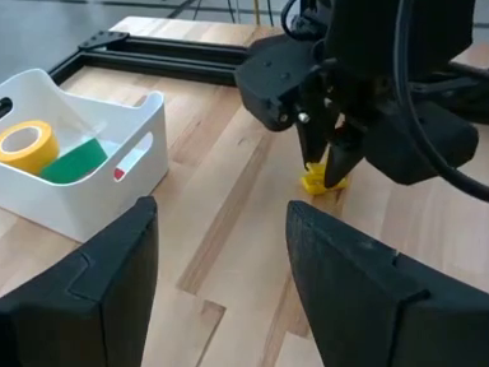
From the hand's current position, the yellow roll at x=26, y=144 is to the left.
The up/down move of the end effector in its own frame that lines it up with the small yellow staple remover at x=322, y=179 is 9.6 centimeters down.
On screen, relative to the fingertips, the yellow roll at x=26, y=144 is higher.
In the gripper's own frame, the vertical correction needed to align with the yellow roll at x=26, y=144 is 8.5 centimeters down.
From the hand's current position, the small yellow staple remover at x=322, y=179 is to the right.
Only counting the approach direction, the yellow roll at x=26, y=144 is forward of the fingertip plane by 29.3 centimeters.
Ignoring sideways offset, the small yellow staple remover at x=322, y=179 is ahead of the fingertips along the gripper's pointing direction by 23.3 centimeters.
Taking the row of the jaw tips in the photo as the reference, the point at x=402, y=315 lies below it.
